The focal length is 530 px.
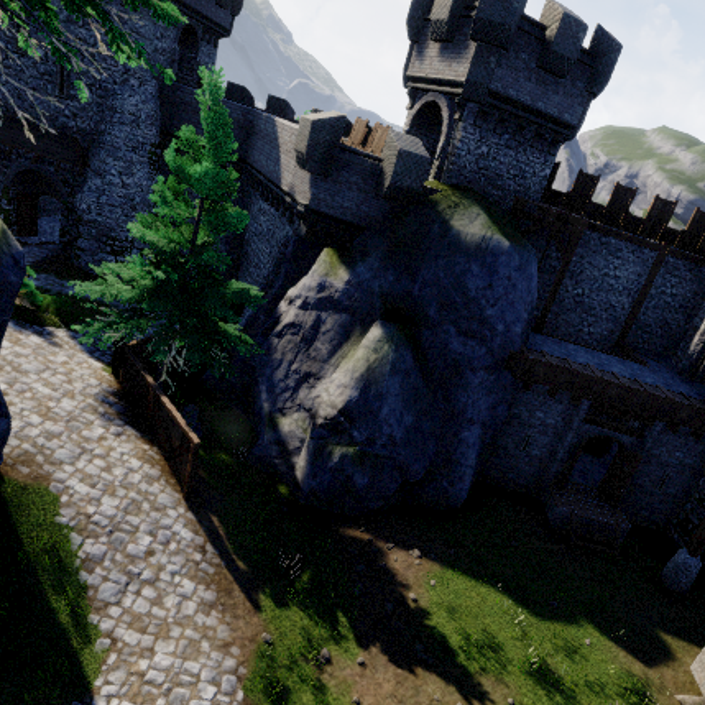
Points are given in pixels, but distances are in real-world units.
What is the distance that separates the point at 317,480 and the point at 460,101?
14.8 m

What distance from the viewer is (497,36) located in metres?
17.8

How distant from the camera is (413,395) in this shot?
59.3ft

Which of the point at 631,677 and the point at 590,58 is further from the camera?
the point at 590,58

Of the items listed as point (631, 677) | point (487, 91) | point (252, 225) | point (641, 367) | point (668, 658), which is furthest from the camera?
point (252, 225)

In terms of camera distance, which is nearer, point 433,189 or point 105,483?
point 105,483

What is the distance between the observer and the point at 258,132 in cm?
2749

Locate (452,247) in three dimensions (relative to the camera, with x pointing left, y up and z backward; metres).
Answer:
(-3.75, 3.86, -19.09)

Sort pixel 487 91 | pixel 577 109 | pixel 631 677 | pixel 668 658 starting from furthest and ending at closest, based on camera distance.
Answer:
pixel 577 109, pixel 487 91, pixel 668 658, pixel 631 677

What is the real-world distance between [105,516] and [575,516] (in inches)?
631

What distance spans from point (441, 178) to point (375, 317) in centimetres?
669

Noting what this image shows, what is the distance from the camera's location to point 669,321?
81.5 feet

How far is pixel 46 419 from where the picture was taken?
15455 millimetres

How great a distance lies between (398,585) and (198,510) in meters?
6.18

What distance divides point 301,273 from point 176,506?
1049cm

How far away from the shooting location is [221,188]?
17.2m

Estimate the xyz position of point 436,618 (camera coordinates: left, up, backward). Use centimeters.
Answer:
(-241, -749, -1446)

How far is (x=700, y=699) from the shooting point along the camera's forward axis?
13558 mm

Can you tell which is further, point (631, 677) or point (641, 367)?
point (641, 367)

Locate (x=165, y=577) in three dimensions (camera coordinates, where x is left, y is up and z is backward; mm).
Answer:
(4449, -5445, -13114)

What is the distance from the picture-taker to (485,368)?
19.1 m

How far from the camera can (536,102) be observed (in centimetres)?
1979

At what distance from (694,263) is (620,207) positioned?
4.43 m
